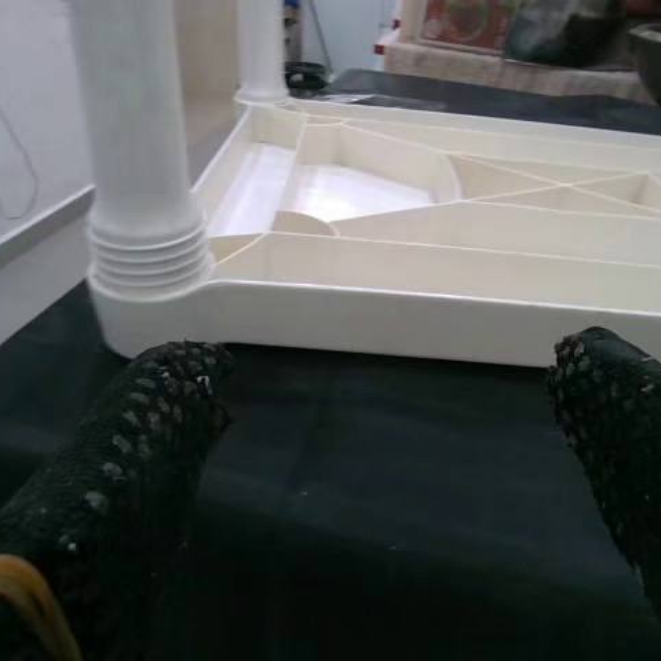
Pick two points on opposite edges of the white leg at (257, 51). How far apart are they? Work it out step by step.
Actual size ≈ 3.6 cm
Edge pixels: (240, 51), (282, 51)
Apparent size = 282 - 240 = 42 px
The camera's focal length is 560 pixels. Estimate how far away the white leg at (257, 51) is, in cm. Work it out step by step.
Depth = focal length · actual size / apparent size = 560 · 3.6 / 42 = 48.0 cm
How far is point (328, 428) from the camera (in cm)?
20.3
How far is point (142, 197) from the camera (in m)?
0.20
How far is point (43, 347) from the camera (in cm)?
23.5
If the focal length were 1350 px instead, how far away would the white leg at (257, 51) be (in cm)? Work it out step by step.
Depth = focal length · actual size / apparent size = 1350 · 3.6 / 42 = 115.7 cm
